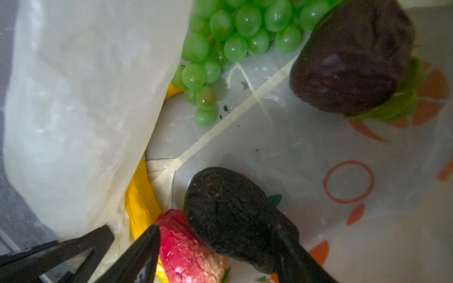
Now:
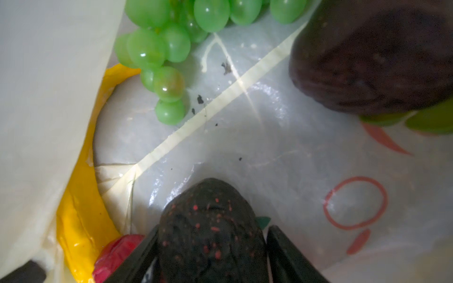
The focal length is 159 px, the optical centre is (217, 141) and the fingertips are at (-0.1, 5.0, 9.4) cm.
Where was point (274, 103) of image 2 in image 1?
[281, 108]
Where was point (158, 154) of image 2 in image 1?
[194, 149]
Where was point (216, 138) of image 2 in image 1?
[238, 136]
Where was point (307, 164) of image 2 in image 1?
[309, 153]
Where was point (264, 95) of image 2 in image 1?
[273, 102]
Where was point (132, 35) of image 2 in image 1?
[186, 68]
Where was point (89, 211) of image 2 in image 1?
[144, 192]
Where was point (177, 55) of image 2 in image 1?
[211, 78]
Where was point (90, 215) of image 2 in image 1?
[145, 194]
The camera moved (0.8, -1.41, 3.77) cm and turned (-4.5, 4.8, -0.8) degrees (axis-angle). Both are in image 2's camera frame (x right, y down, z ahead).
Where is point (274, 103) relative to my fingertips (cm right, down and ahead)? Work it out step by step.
Same point in image 1: (281, 108)
Lens distortion: small
Corrected for the turn = (281, 108) rotated by (4.5, -4.8, 0.8) degrees = (268, 97)
Disparity in x = 268 − 274 = -6 px, too small to triangulate
Depth ≈ 10.0 cm
Right of the camera = (x − centre x) × depth / focal length = (274 − 217) × 10.0 / 159 = 3.6 cm
Down from the camera = (y − centre y) × depth / focal length = (103 − 141) × 10.0 / 159 = -2.4 cm
From the fingertips = (right, down, depth) − fingertips = (3.6, -2.4, 10.0) − (-0.1, 5.0, 9.4) = (3.7, -7.4, 0.6) cm
Between the fingers? no
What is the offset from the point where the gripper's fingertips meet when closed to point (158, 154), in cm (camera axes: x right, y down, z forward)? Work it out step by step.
Same point in image 1: (194, 149)
Lens distortion: small
Corrected for the turn = (194, 149) rotated by (4.5, -4.8, 0.8) degrees = (180, 136)
Disparity in x = 180 − 158 = 22 px
Pixels from centre = 180 − 217 = -37 px
Depth = (focal length × move right − pixels from centre × move ahead) / disparity = (159 × 0.8 − (-37) × 3.77) / 22 = (127.2 − (-139.49)) / 22 = 266.69 / 22 = 12.1 cm
Right of the camera = (x − centre x) × depth / focal length = (158 − 217) × 12.1 / 159 = -4.5 cm
Down from the camera = (y − centre y) × depth / focal length = (154 − 141) × 12.1 / 159 = 1.0 cm
From the fingertips = (right, down, depth) − fingertips = (-4.5, 1.0, 12.1) − (-0.1, 5.0, 9.4) = (-4.4, -4.0, 2.7) cm
Between the fingers? no
